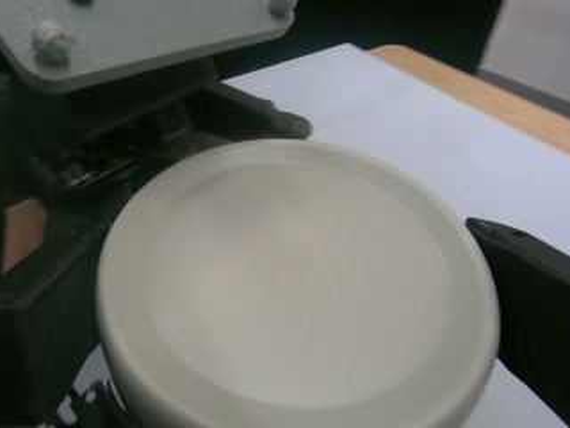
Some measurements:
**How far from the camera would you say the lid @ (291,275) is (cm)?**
It's 7.6 centimeters away.

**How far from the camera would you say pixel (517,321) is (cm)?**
It's 8.0 centimeters away.

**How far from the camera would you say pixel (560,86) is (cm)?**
It's 141.2 centimeters away.

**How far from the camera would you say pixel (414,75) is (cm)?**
It's 53.4 centimeters away.

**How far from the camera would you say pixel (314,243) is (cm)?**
It's 8.1 centimeters away.

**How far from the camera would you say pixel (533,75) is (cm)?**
It's 145.7 centimeters away.

